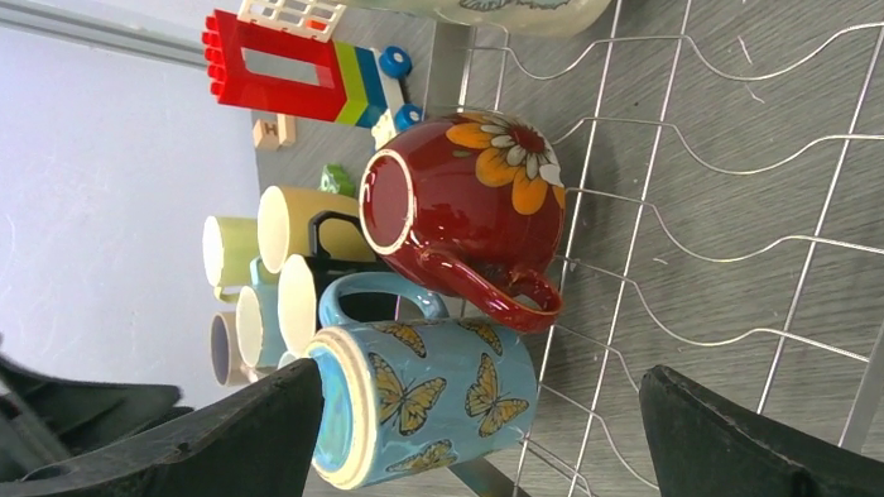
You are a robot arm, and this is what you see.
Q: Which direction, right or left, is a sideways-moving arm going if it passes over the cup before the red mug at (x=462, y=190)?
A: right
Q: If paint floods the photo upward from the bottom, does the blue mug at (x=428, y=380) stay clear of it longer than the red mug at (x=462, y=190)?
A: no
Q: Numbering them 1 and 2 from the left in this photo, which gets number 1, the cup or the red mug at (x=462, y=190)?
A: the cup
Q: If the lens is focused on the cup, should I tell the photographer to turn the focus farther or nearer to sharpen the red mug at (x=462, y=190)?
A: nearer
